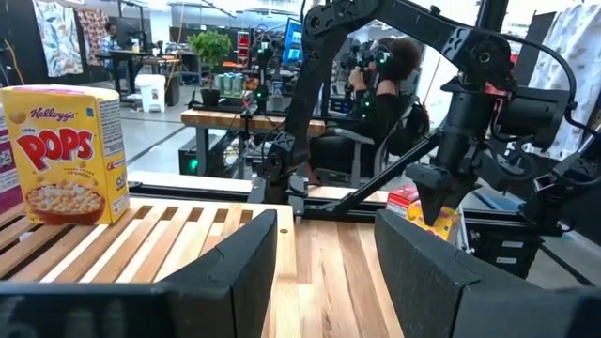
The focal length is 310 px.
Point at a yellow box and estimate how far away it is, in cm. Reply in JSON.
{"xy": [63, 118], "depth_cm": 25.3}
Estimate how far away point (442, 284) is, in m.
0.065
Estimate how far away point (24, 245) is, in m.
0.247
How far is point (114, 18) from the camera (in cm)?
498.5
